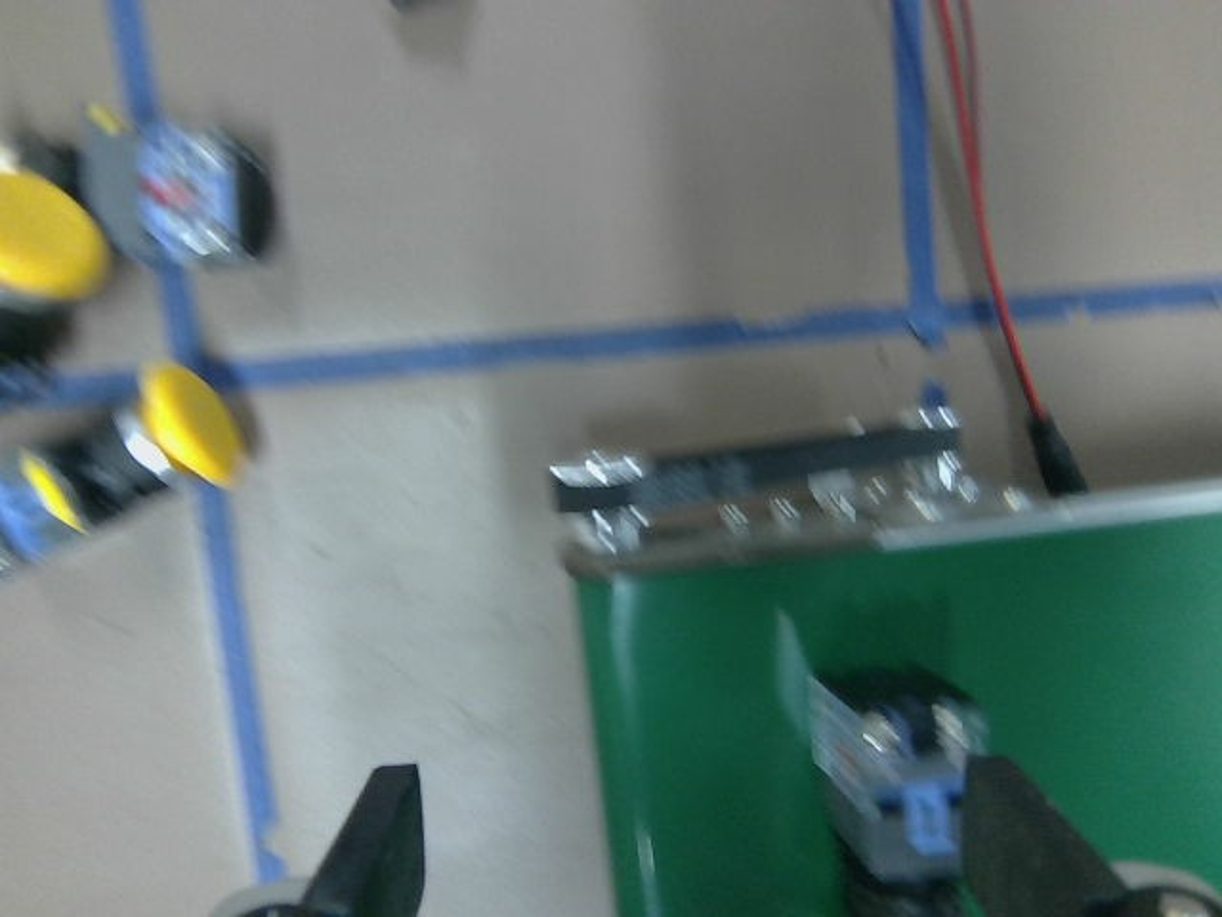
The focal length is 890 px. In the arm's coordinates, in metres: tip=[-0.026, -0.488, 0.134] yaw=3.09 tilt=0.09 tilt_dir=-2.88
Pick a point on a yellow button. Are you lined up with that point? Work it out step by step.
Yellow button: pixel (52, 247)
Spot straight below the gripper: (644, 664)
Offset right in the picture ≈ -0.151 m
Offset up in the picture ≈ 0.110 m
Picture right, in the arm's axes = (cos(yaw), sin(yaw)) = (cos(3.09), sin(3.09)) = (-0.999, 0.052)
Picture up, in the arm's axes = (-sin(yaw), cos(yaw)) = (-0.052, -0.999)
Move = offset right × picture right + offset up × picture up = -0.151 × (-0.999, 0.052) + 0.110 × (-0.052, -0.999) = (0.145, -0.118) m
Goal = tip + move = (-0.026, -0.488) + (0.145, -0.118) = (0.119, -0.606) m
Distance to move = √(0.145² + (-0.118)²) = 0.187 m
Lined up (within 0.02 m)? 0.187 ≥ 0.02, so no
